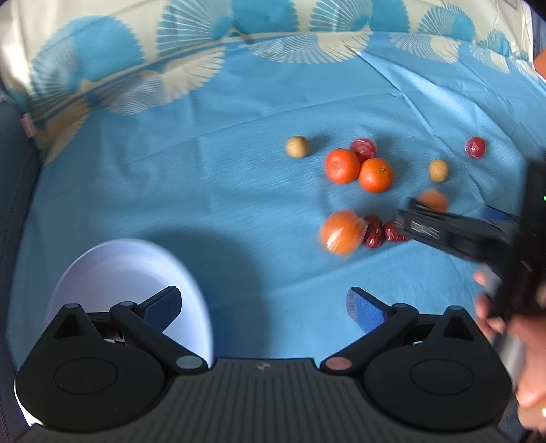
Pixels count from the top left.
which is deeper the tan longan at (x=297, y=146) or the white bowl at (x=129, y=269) The tan longan
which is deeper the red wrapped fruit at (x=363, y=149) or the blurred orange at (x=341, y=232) The red wrapped fruit
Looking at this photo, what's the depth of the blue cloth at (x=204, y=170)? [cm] 28.2 cm
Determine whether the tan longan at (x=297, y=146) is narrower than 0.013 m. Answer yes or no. No
